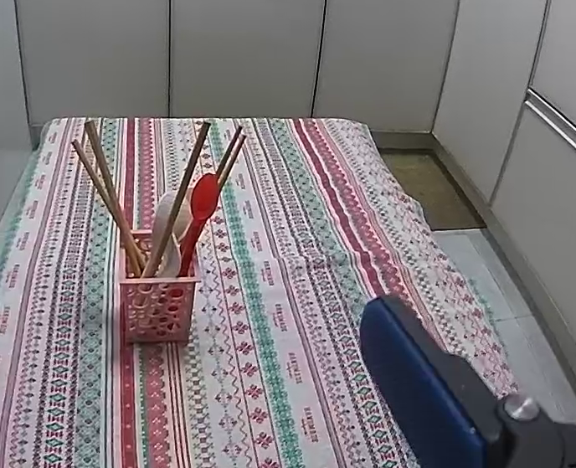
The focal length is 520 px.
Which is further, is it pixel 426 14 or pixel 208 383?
pixel 426 14

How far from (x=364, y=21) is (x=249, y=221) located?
879mm

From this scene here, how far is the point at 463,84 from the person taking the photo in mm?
1462

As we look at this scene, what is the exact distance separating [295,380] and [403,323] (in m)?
0.438

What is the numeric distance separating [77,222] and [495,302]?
94.3cm

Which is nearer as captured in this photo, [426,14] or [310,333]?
[310,333]

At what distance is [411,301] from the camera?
2.132ft

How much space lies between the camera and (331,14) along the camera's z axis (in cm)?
130.6

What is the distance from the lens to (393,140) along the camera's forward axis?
5.318 feet

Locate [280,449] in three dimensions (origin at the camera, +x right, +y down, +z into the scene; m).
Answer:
(0.003, 0.204, 0.463)

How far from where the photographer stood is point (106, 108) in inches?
51.02

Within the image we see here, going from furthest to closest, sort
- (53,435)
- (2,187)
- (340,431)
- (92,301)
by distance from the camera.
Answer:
(2,187) > (92,301) > (340,431) > (53,435)

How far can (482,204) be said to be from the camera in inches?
55.72

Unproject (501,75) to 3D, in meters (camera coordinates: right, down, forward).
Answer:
(0.603, -0.391, 1.270)

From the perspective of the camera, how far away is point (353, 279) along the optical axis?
2.195ft

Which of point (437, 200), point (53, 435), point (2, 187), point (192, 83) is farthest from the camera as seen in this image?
point (437, 200)

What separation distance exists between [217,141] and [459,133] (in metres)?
0.922

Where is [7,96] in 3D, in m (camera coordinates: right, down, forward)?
(-0.653, -0.318, 1.047)

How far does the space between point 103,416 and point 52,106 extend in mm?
1057

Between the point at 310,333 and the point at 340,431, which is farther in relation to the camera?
the point at 310,333

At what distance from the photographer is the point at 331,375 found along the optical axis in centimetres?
54.3

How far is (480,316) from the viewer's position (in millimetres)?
649

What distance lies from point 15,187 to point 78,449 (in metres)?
0.952
